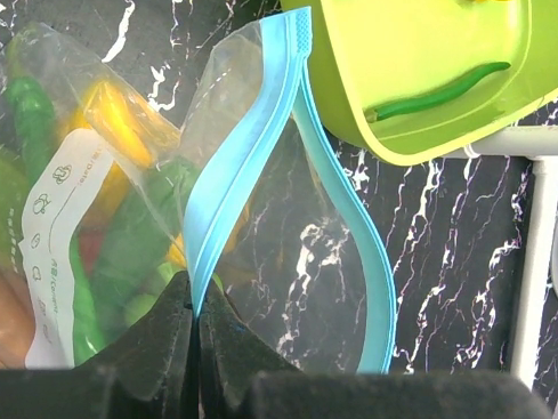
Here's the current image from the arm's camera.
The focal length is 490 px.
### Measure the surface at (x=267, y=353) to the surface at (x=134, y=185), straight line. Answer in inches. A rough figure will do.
5in

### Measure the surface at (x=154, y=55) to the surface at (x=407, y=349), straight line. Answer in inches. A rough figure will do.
16in

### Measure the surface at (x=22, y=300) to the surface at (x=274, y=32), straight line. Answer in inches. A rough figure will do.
8in

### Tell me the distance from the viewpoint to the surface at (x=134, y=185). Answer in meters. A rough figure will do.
0.20m

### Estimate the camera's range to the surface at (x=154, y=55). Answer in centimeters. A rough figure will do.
36cm

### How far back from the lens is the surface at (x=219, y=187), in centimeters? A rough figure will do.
13cm

